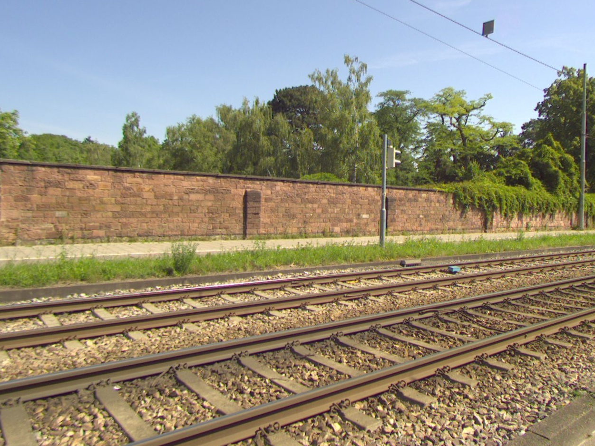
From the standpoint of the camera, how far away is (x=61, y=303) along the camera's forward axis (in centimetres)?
664

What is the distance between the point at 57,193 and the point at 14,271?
19.3 feet

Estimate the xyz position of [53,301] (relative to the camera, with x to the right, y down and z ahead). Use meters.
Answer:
(-3.26, 1.01, 6.58)

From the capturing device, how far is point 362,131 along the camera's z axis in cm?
3832

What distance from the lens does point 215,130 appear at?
66055mm

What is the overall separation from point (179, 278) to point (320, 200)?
10.1 m

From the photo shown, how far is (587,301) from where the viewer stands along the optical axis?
25.9 feet

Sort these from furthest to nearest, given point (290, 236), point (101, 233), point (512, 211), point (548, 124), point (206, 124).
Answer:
point (206, 124) → point (548, 124) → point (512, 211) → point (290, 236) → point (101, 233)

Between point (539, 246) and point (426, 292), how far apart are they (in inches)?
408

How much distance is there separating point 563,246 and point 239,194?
40.5 ft

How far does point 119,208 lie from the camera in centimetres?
1363

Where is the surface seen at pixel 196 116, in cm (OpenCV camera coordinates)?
(-1525, -1546, 7225)

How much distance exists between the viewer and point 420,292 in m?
8.43

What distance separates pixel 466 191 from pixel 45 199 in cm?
1842

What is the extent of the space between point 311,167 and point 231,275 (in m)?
37.0

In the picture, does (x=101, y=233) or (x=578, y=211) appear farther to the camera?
(x=578, y=211)

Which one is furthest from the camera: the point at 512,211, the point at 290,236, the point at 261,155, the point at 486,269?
the point at 261,155

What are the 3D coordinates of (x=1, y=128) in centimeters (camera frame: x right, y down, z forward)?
(-3859, -1195, 6427)

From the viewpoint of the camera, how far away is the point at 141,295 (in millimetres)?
7301

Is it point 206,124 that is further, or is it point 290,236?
point 206,124

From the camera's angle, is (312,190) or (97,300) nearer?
(97,300)

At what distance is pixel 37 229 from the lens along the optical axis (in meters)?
12.5

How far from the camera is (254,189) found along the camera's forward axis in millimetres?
16189
